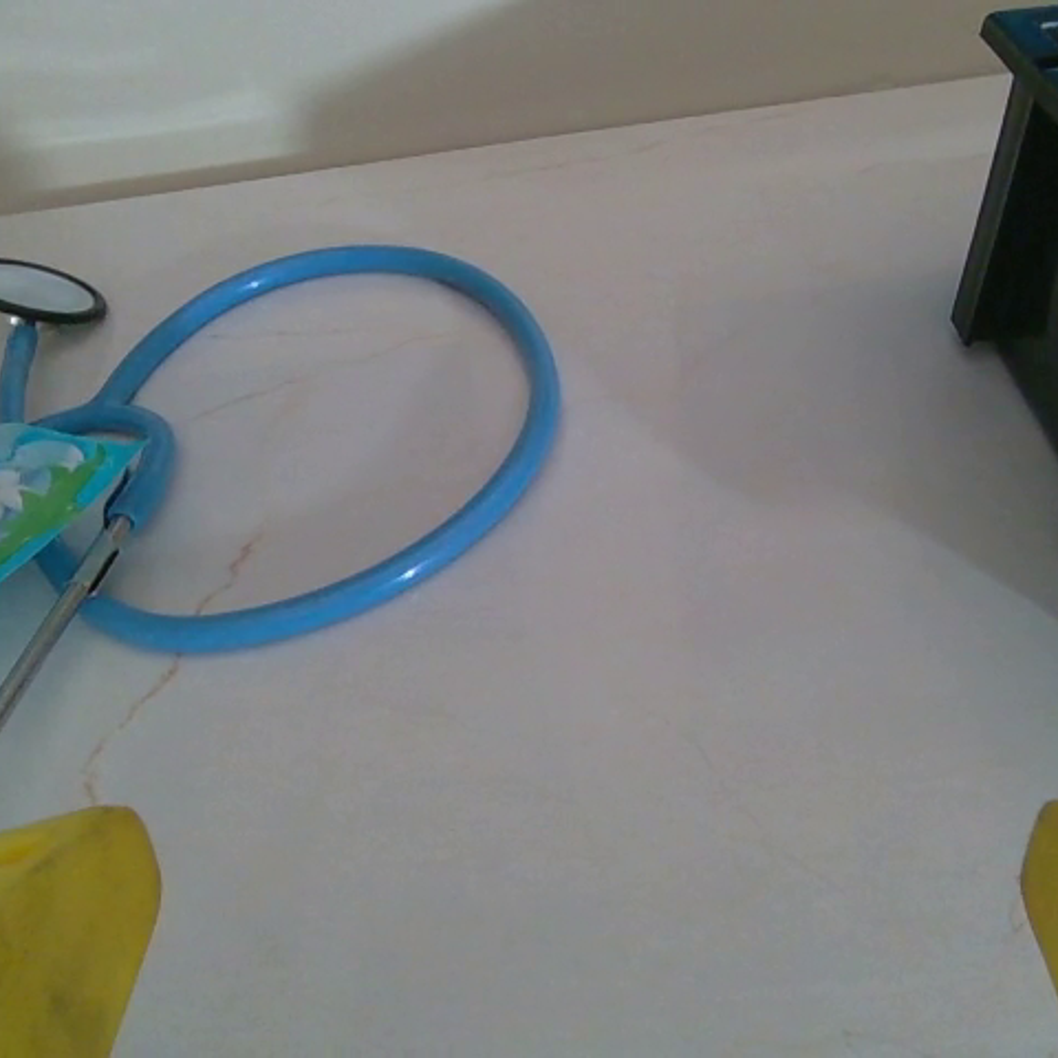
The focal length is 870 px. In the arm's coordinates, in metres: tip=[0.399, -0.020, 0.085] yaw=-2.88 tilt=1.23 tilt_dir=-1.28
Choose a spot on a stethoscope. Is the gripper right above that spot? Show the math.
Stethoscope: at (38, 296)
Going straight down, the gripper lands at: (622, 1032)
Error right in the picture ≈ -0.197 m
Error up in the picture ≈ 0.231 m
Picture right, in the arm's axes = (cos(yaw), sin(yaw)) = (cos(-2.88), sin(-2.88)) = (-0.966, -0.259)
Picture up, in the arm's axes = (-sin(yaw), cos(yaw)) = (0.259, -0.966)
Move = error right · picture right + error up · picture up = -0.197 · (-0.966, -0.259) + 0.231 · (0.259, -0.966) = (0.250, -0.172) m
New position = tip + move = (0.399, -0.020) + (0.250, -0.172) = (0.649, -0.192) m
Distance to move = √(0.250² + (-0.172)²) = 0.303 m
Lined up (within 0.02 m)? 0.303 ≥ 0.02, so no
